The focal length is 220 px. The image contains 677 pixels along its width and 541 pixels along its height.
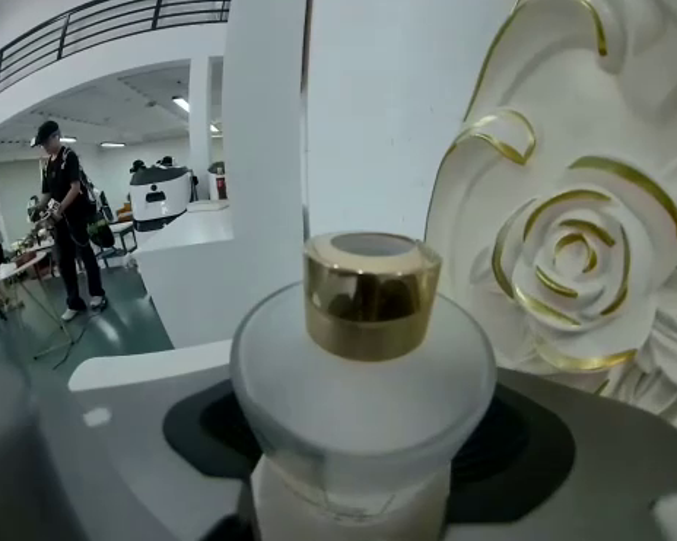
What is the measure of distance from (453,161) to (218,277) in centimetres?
93.9

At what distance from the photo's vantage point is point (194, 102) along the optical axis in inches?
91.90

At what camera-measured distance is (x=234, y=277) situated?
0.882 m

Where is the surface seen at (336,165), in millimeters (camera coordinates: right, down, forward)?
(-8, -246, 486)

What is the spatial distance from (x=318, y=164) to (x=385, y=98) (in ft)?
1.339

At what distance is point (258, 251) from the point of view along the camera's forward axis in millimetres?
876

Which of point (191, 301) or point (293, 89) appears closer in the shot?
point (293, 89)

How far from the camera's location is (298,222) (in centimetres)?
88.3

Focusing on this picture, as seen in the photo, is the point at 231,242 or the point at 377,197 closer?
the point at 377,197

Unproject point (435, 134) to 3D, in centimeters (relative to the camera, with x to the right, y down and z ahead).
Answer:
(9.6, -13.8, 18.7)

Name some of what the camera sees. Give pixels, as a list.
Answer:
- small bottle (364,371)
- carved rose (582,254)

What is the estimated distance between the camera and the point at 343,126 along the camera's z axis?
41.1cm

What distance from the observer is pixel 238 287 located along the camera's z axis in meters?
0.908

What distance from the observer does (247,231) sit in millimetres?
827

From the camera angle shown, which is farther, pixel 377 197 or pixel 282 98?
pixel 282 98

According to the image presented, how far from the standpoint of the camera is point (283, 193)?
32.10 inches

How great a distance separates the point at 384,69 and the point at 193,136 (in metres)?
3.478

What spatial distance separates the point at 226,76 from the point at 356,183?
2.262 ft
